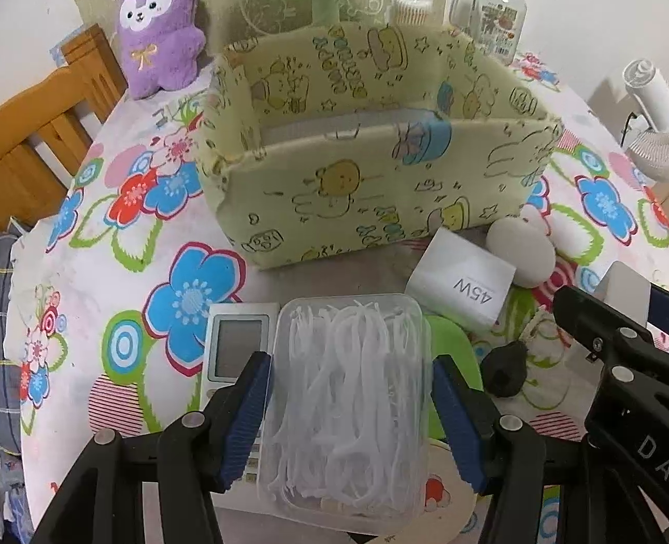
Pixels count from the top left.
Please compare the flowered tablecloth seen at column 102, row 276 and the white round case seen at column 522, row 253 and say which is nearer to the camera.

the white round case

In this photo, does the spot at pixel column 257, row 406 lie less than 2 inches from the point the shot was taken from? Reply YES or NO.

NO

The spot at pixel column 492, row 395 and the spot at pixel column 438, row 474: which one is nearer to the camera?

the spot at pixel column 438, row 474

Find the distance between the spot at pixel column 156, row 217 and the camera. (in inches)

roughly 9.6 inches

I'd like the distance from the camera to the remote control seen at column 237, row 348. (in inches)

roughly 6.7 inches

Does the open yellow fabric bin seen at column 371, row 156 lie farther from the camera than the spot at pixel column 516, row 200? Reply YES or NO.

NO

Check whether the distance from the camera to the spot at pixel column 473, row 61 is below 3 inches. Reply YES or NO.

NO

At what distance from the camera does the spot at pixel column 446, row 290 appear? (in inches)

roughly 6.6 inches

